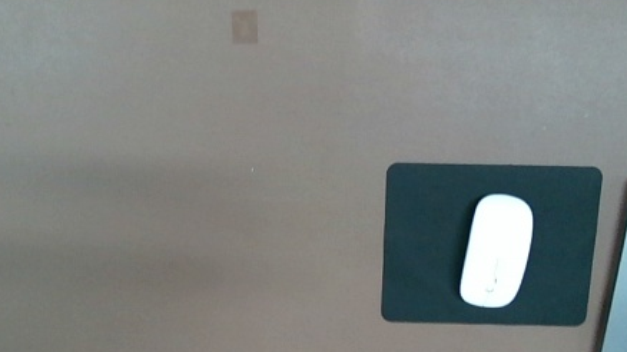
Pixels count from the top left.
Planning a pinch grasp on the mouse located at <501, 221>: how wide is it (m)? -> 0.059
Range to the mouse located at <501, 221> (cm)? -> 53.4
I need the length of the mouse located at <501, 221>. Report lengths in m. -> 0.113
